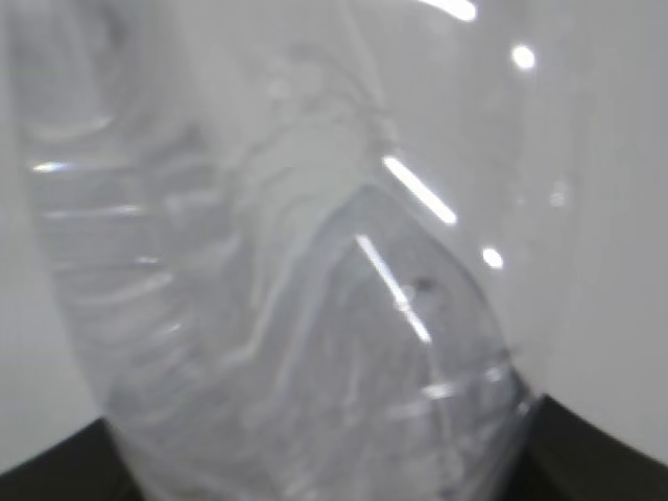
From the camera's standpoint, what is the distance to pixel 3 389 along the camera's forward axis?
0.807 feet

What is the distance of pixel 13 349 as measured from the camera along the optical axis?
25.3 cm

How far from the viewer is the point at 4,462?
9.47 inches

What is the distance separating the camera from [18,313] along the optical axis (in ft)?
0.85

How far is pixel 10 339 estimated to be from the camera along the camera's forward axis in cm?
25.3

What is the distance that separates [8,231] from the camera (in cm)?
26.1

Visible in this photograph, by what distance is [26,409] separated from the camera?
25.3 centimetres

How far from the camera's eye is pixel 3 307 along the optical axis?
0.827ft
